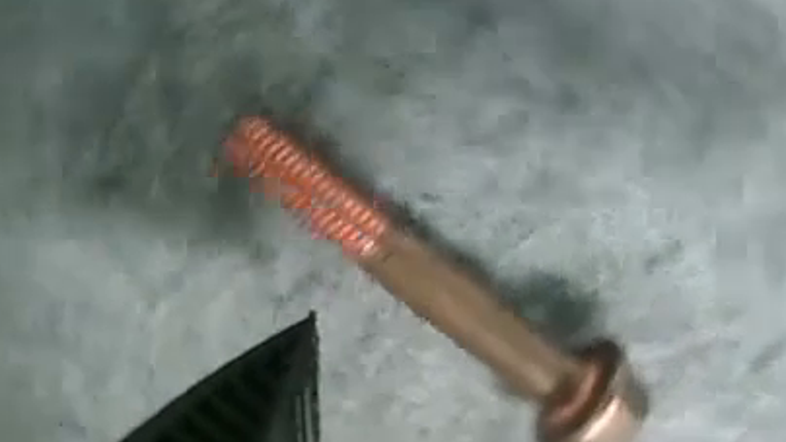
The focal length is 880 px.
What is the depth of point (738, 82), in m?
0.130
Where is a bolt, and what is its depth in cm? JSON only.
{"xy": [432, 291], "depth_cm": 12.7}
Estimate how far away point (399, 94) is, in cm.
13.0
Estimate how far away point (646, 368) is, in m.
0.139
